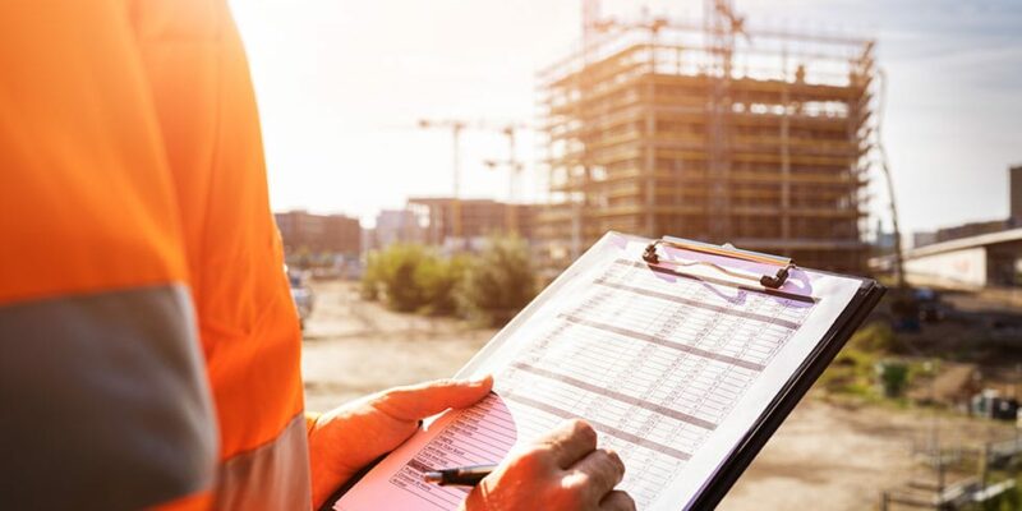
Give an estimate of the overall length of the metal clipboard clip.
0.112 m

